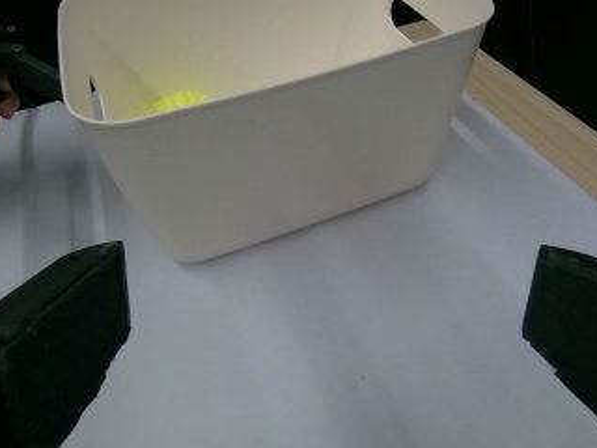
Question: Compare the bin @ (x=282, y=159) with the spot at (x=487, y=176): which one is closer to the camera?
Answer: Looks like the bin @ (x=282, y=159).

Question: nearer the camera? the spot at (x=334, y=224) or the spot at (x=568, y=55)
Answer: The spot at (x=334, y=224) is closer.

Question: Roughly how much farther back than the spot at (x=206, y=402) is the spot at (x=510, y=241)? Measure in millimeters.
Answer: Around 67 millimeters deeper.

